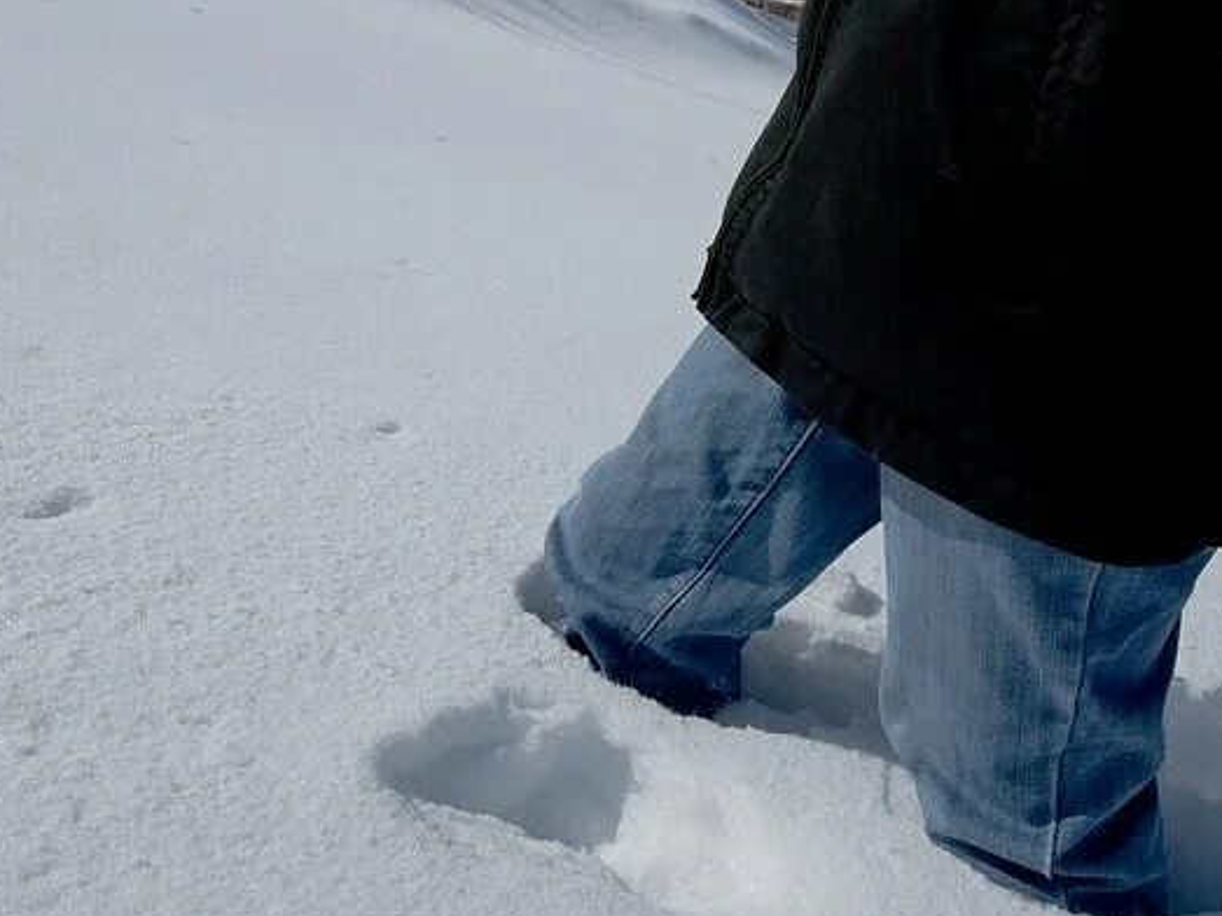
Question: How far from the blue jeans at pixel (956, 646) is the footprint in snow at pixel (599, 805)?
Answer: 30.0 cm.

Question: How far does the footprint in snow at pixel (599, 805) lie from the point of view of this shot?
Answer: 121.1 cm.

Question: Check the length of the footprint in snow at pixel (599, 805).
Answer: 30.8 cm.

